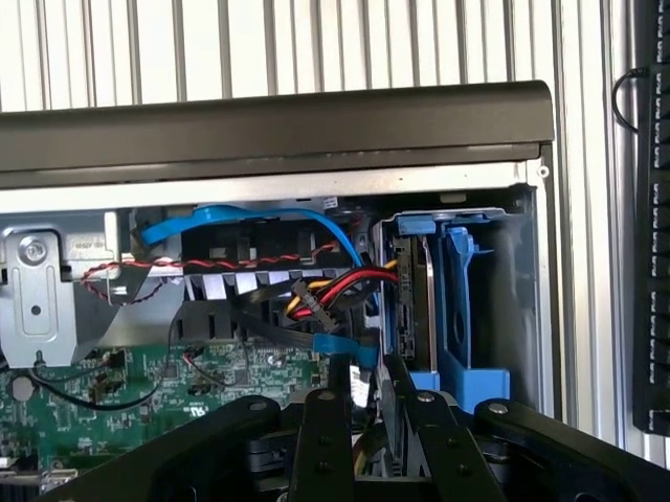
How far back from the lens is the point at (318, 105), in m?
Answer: 0.180 metres
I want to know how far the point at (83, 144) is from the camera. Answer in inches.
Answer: 7.2 inches
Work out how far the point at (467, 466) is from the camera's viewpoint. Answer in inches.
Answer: 3.0 inches
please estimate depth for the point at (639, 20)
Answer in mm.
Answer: 343 millimetres
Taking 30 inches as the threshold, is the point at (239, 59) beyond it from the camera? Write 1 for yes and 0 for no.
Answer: 0
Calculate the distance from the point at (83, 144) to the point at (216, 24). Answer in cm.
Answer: 23.0 centimetres
